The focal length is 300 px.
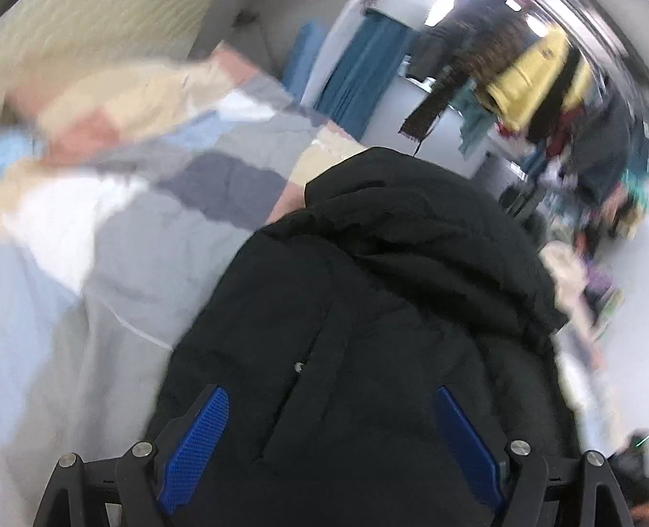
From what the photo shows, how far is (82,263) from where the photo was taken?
0.678ft

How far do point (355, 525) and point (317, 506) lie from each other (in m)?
0.028

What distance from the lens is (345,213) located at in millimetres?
304

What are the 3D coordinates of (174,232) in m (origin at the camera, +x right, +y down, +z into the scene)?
(-0.158, -0.037, 0.285)

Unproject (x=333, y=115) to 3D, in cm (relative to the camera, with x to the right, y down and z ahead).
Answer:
(5.5, -109.4, 197.9)

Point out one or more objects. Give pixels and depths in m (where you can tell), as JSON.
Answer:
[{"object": "embossed diamond texture", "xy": [73, 33]}, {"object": "glossy white floor", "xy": [648, 306]}, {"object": "teal curtain", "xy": [361, 76], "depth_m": 1.786}]

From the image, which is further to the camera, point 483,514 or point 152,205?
point 152,205

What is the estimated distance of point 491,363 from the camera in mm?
298

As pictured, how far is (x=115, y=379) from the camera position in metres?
0.156

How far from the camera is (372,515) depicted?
5.26 inches

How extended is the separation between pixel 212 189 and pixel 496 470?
41.9 centimetres

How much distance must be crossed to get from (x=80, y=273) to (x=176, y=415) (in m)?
0.164

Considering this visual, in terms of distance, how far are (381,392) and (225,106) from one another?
2.416 feet

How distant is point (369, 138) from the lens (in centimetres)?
219.0

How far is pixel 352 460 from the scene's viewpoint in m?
0.164

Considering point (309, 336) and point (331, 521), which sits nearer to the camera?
point (331, 521)

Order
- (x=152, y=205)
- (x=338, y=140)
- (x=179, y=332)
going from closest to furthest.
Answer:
(x=179, y=332), (x=152, y=205), (x=338, y=140)

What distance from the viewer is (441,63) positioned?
127.4cm
